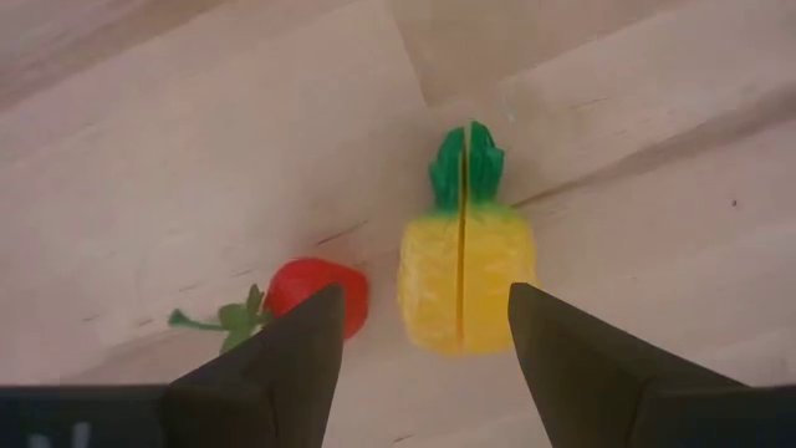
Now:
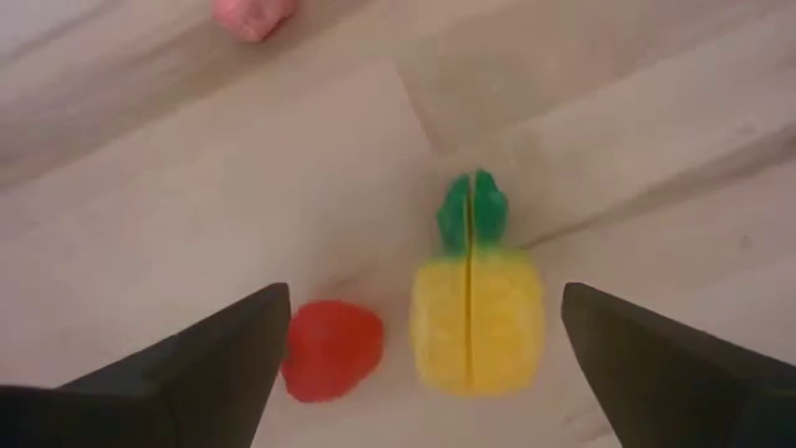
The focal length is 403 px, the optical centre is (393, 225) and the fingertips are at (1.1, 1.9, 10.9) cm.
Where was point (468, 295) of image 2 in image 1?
[461, 254]
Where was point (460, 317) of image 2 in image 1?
[453, 278]
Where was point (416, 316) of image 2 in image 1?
[405, 275]
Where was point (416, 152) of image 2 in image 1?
[408, 101]
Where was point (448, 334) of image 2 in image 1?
[438, 294]
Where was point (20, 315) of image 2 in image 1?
out of view
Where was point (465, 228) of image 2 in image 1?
[460, 185]
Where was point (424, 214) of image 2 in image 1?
[416, 167]
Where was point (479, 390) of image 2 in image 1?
[469, 350]
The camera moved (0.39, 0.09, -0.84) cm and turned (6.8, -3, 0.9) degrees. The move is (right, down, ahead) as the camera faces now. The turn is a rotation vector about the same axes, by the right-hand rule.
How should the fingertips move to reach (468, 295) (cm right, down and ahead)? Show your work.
Match in image 1: (461, 254)
Lens distortion: small
Corrected for the turn = (461, 254) rotated by (-6.8, 3, -0.9) degrees = (485, 302)
Shift in x = 485 - 468 = 17 px
Pixels from centre = 485 - 393 = 92 px
Depth = (focal length * move right - pixels from centre * move ahead) / shift = (403 * 0.39 - 92 * (-0.84)) / 17 = (157.17 - (-77.28)) / 17 = 234.45 / 17 = 13.8 cm
Right of the camera = (x - centre x) * depth / focal length = (468 - 393) * 13.8 / 403 = 2.6 cm
Down from the camera = (y - centre y) * depth / focal length = (295 - 225) * 13.8 / 403 = 2.4 cm
Offset = (right, down, depth) - fingertips = (2.6, 2.4, 13.8) - (1.1, 1.9, 10.9) = (1.5, 0.5, 2.9) cm
Between the fingers? no
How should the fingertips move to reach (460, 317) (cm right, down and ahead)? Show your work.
Match in image 1: (453, 278)
Lens distortion: small
Corrected for the turn = (453, 278) rotated by (-6.8, 3, -0.9) degrees = (478, 327)
Shift in x = 478 - 460 = 18 px
Pixels from centre = 478 - 393 = 85 px
Depth = (focal length * move right - pixels from centre * move ahead) / shift = (403 * 0.39 - 85 * (-0.84)) / 18 = (157.17 - (-71.4)) / 18 = 228.57 / 18 = 12.7 cm
Right of the camera = (x - centre x) * depth / focal length = (460 - 393) * 12.7 / 403 = 2.1 cm
Down from the camera = (y - centre y) * depth / focal length = (317 - 225) * 12.7 / 403 = 2.9 cm
Offset = (right, down, depth) - fingertips = (2.1, 2.9, 12.7) - (1.1, 1.9, 10.9) = (1.0, 1.0, 1.8) cm
Between the fingers? maybe
